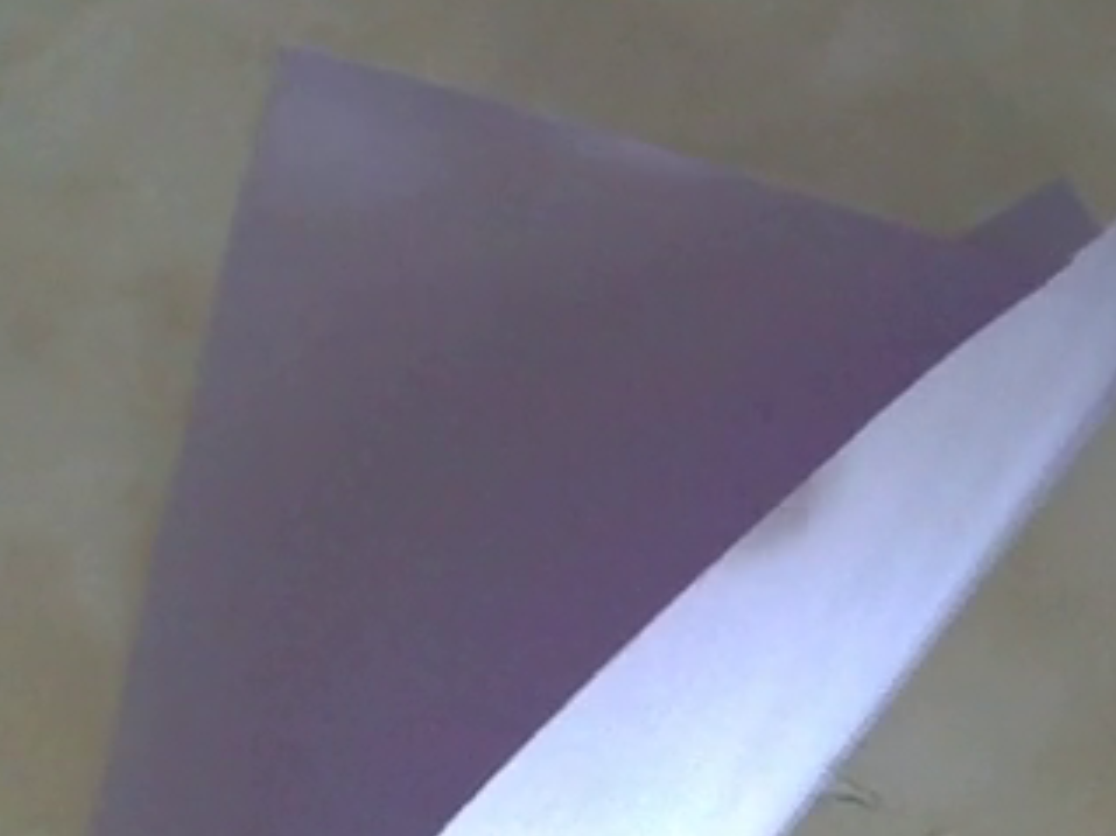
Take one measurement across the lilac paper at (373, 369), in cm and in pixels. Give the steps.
Real span ≈ 5.6 cm
Endpoints: (237, 225), (627, 637)
Span in the image = √((627 − 237)² + (637 − 225)²) = 567 px
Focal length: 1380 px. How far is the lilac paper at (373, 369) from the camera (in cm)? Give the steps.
Depth = focal length × real span ÷ span in the image = 1380 × 5.6 ÷ 567 = 13.6 cm
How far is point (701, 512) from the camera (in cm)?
12.8
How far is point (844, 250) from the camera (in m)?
0.130
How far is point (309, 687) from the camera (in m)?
0.131
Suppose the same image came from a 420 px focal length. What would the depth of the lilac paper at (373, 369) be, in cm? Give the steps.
Depth = focal length × real span ÷ span in the image = 420 × 5.6 ÷ 567 = 4.1 cm
